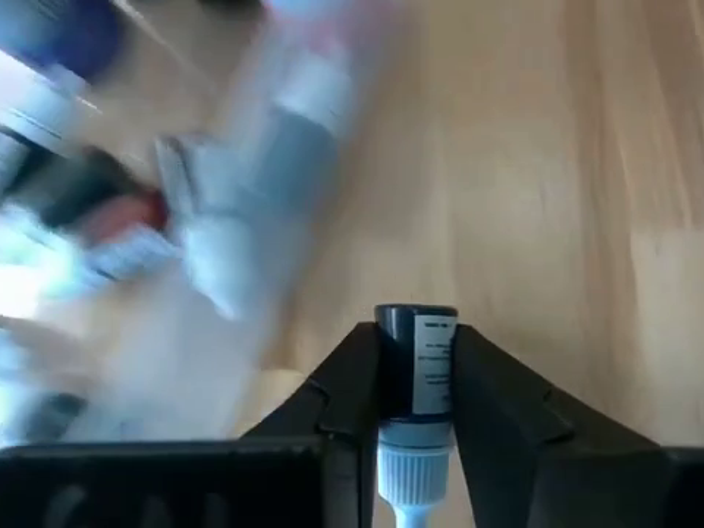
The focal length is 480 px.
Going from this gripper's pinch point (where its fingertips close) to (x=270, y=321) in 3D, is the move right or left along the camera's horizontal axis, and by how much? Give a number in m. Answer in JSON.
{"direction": "left", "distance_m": 0.041}

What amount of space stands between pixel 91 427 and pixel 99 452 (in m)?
0.134

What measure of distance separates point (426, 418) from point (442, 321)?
0.020 m

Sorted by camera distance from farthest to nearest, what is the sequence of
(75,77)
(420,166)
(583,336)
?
(75,77) → (420,166) → (583,336)

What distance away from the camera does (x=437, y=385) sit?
98 millimetres

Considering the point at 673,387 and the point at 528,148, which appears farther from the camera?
the point at 528,148

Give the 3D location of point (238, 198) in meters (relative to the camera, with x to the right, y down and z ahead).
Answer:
(-0.031, -0.018, 0.133)

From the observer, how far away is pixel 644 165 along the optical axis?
0.121 metres

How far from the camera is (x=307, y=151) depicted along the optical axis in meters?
0.136

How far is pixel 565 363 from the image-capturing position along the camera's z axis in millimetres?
116

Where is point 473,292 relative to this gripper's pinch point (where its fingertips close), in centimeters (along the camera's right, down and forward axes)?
(1.6, -1.2, 1.8)

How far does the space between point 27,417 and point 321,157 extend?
119 millimetres

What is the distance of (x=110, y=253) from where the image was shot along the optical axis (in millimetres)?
144

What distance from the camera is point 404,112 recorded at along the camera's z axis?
5.69 inches

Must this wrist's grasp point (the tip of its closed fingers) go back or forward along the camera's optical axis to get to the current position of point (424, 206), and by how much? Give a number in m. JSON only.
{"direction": "forward", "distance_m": 0.028}

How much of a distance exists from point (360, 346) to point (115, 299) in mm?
103

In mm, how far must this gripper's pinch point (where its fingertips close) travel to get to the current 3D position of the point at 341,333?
33

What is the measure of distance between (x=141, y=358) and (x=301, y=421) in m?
0.106

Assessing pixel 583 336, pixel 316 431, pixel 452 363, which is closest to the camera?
pixel 316 431

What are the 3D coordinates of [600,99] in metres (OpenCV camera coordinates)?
(0.070, -0.046, 0.128)

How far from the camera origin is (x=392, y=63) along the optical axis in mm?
150

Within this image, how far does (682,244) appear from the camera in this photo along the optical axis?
0.114 m

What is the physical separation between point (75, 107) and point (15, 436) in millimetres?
110

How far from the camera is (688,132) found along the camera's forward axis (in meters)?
0.120

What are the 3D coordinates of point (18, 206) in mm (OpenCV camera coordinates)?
(-105, -18, 156)

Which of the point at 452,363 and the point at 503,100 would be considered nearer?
the point at 452,363

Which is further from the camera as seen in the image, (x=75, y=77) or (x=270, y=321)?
(x=75, y=77)
